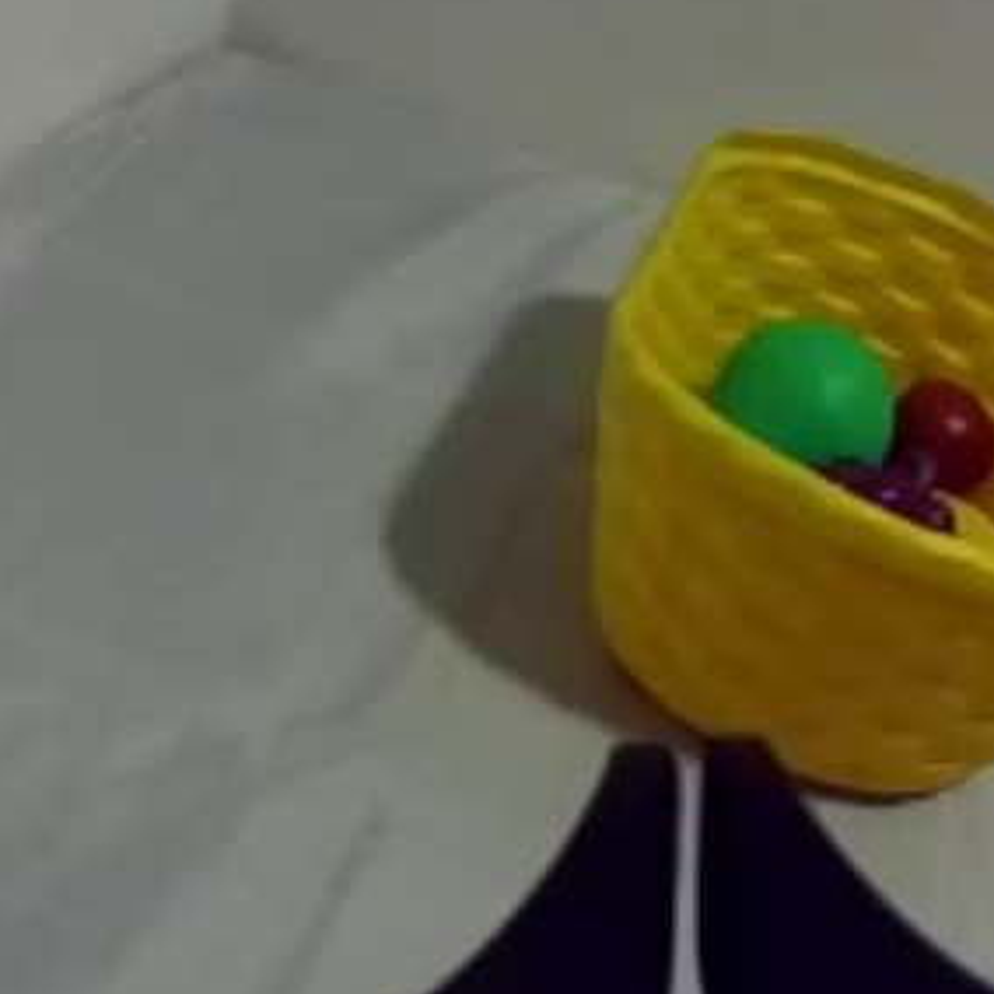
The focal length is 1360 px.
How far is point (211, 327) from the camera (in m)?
0.514
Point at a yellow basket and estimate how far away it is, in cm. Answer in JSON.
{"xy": [834, 631], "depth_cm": 36.4}
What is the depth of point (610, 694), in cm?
41.9
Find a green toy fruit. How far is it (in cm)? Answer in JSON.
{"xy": [799, 386], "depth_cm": 46.1}
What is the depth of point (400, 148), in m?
0.672
